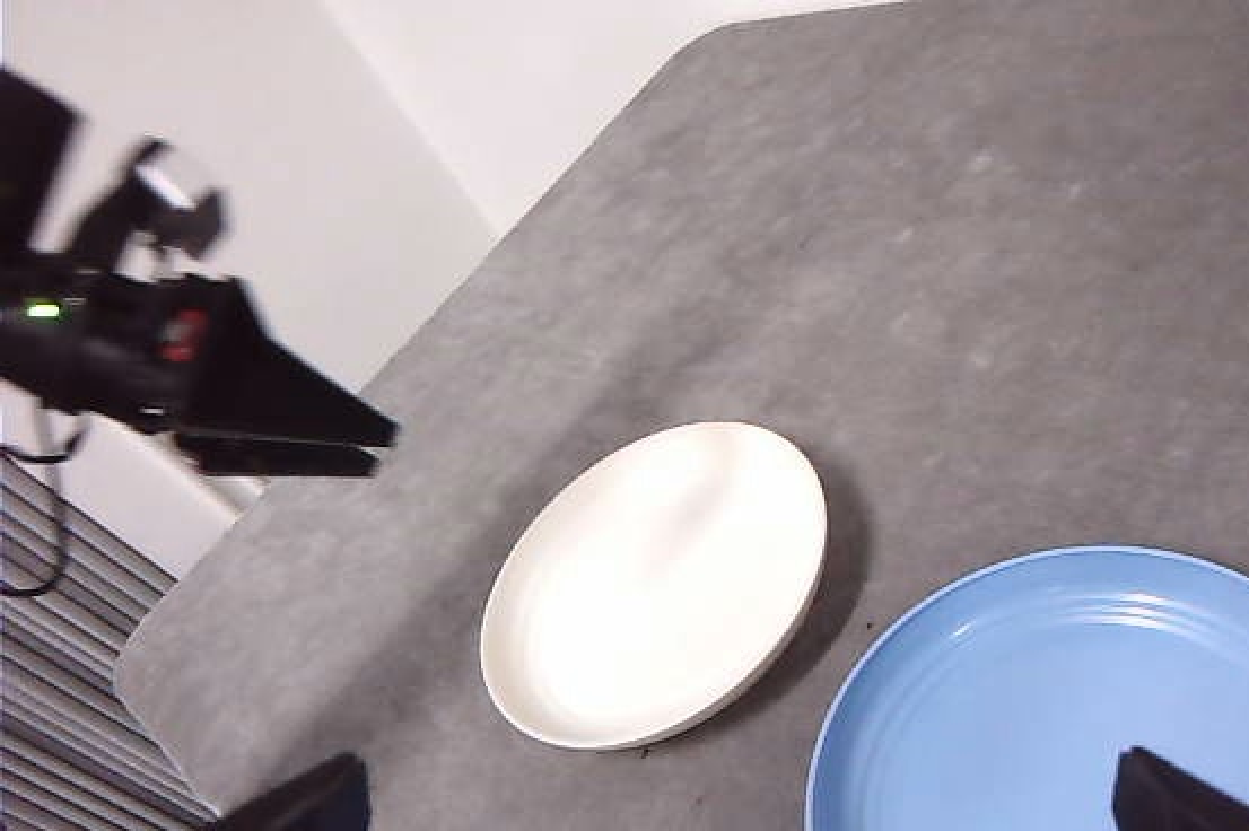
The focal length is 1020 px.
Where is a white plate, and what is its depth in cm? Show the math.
Location: (656, 588)
Edges: (516, 726), (796, 447)
Apparent size = √((796 − 516)² + (726 − 447)²) = 395 px
True size ≈ 19.8 cm
Depth = focal length × true size / apparent size = 1020 × 19.8 / 395 = 51.1 cm
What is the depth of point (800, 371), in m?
0.600
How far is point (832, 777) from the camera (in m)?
0.404
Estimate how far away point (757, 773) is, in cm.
44.4
